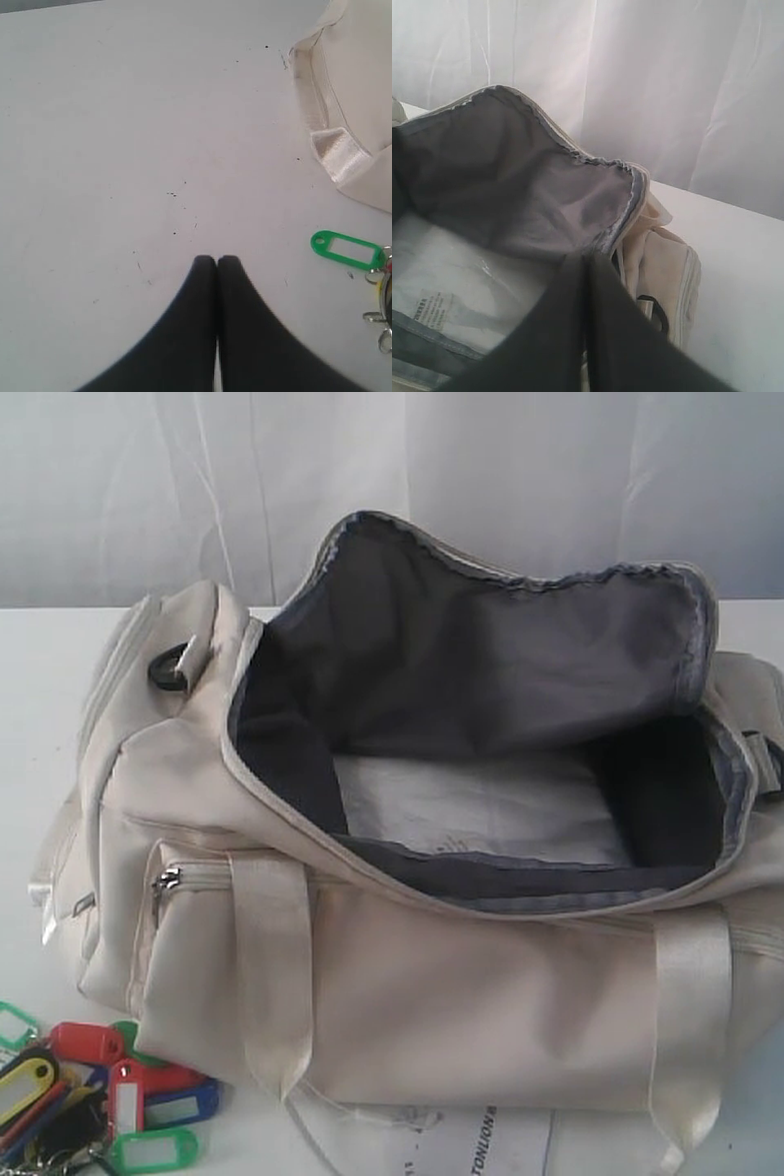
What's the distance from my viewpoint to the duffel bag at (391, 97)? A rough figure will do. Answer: 27 centimeters.
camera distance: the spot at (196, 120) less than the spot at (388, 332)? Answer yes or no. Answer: No.
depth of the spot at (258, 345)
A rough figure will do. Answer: 7 centimeters.
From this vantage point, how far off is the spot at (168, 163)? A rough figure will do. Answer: 36 centimeters.
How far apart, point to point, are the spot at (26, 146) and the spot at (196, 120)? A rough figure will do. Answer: 17 centimeters.
